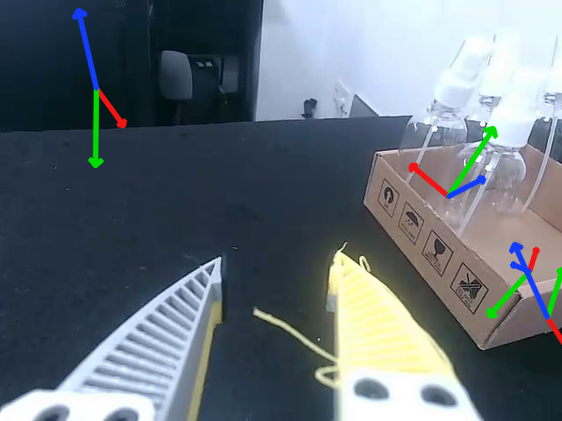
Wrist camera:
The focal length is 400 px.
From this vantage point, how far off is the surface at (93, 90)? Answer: 66.2 centimeters
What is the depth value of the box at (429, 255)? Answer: 26.5 centimeters
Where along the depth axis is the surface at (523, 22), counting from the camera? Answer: 77.5 centimeters
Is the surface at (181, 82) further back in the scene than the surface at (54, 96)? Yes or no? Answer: yes
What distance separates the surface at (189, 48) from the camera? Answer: 146.0 centimeters
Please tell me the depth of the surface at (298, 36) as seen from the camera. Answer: 160.1 centimeters
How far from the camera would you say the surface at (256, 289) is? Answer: 26.5 centimeters
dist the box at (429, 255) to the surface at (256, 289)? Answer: 11.7 centimeters
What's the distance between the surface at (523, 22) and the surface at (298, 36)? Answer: 96.4 centimeters
